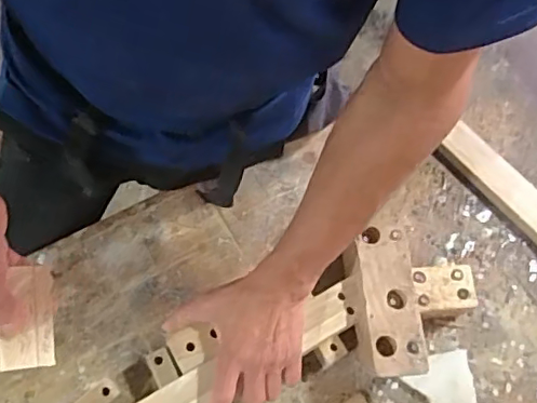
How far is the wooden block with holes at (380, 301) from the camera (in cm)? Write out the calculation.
Endpoints: (371, 226), (396, 376)
True size ≈ 16.5 cm
Apparent size = sqrt((396 - 371)^2 + (376 - 226)^2) = 152 px
Focal length ≈ 610 px
Distance = focal length * true size / apparent size = 610 * 16.5 / 152 = 66.2 cm
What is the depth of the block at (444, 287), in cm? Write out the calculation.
Endpoints: (414, 290), (475, 290)
True size ≈ 6.8 cm
Apparent size = 475 - 414 = 61 px
Distance = focal length * true size / apparent size = 610 * 6.8 / 61 = 68.0 cm
